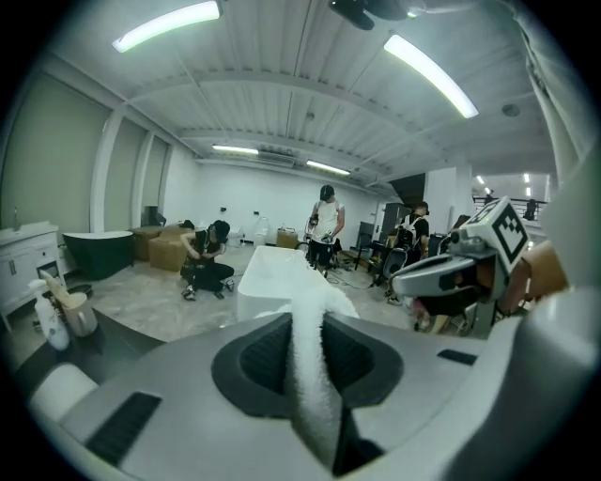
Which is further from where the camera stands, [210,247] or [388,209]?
[388,209]

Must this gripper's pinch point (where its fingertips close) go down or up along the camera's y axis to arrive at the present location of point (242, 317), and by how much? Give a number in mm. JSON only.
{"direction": "down", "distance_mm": 465}

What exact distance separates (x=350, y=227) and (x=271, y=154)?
3677 millimetres

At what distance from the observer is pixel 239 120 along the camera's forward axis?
7.233ft

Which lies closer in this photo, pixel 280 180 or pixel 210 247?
pixel 210 247

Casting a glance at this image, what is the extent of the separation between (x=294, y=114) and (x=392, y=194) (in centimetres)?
441.2

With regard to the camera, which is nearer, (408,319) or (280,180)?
(408,319)

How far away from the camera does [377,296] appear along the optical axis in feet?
7.84

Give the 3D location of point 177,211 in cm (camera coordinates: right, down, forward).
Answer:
(-361.4, -88.7, 320.8)

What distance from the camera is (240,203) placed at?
14.248ft

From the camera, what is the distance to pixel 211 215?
13.766 feet

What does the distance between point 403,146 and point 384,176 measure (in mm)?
1329

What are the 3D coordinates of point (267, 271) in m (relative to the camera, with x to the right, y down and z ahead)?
(-0.573, 0.425, 2.087)

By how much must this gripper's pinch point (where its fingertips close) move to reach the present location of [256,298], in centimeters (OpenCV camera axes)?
(-32.2, 30.7, 75.4)

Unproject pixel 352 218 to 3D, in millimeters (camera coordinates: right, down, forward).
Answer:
(1794, -929, 5186)

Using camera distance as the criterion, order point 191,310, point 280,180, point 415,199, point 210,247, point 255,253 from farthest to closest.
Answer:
point 280,180 → point 415,199 → point 255,253 → point 210,247 → point 191,310

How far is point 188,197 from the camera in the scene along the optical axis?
3.56m

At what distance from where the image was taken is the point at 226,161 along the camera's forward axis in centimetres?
368.1

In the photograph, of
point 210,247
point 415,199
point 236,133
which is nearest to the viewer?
point 210,247

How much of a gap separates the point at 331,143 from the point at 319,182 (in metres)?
1.88

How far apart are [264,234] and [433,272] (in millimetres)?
4409

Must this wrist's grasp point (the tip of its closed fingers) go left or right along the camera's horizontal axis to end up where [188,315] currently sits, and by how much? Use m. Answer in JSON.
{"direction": "left", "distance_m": 1.192}

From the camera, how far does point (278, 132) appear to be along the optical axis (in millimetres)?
2656

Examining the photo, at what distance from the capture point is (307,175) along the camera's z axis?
14.020 feet

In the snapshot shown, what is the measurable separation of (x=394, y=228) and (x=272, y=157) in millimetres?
3886

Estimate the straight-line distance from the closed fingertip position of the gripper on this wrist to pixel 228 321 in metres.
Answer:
1.54

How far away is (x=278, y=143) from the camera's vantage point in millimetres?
2803
